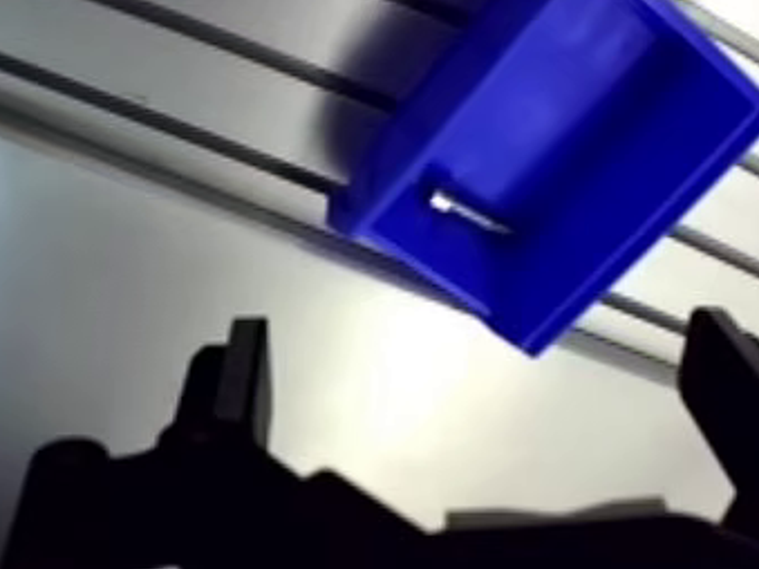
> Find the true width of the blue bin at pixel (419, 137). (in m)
Roughly 0.118 metres
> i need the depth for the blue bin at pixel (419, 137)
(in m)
Roughly 0.328 metres
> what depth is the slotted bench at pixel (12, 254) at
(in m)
Roughly 0.432 metres
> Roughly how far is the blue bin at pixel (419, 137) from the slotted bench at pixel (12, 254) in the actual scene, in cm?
Roughly 23.2 centimetres
